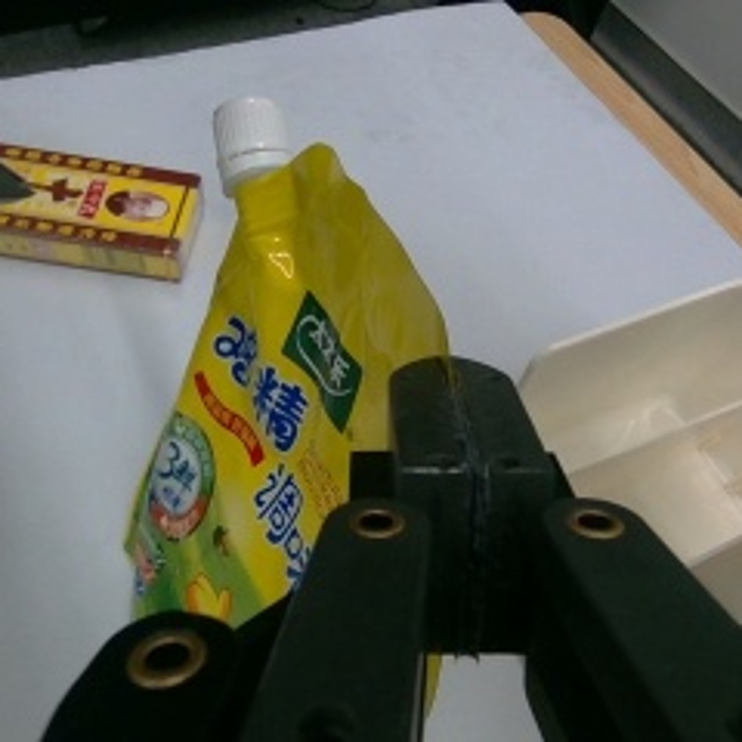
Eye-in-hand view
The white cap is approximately 2 cm in width.
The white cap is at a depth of 17 cm.
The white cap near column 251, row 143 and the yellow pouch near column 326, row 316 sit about 5 cm from each other.
